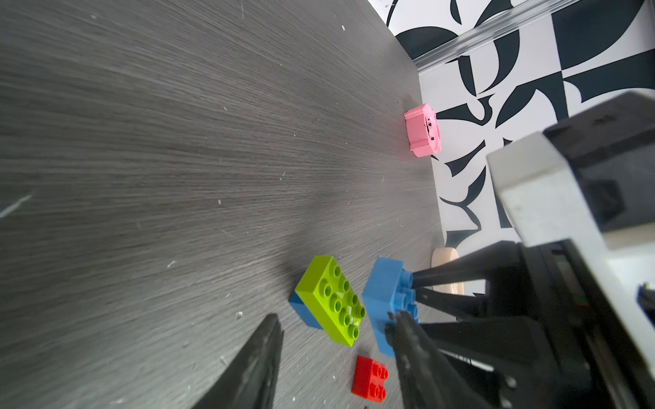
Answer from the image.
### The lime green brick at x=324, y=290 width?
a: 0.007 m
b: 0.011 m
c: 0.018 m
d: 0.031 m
d

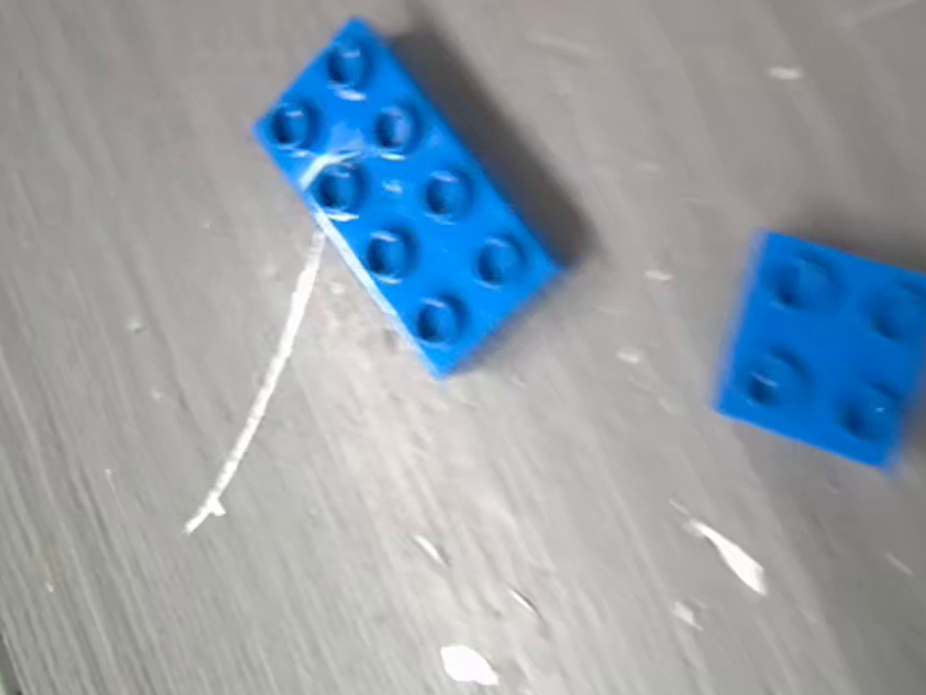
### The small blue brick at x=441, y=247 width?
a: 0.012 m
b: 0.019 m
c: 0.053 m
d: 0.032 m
d

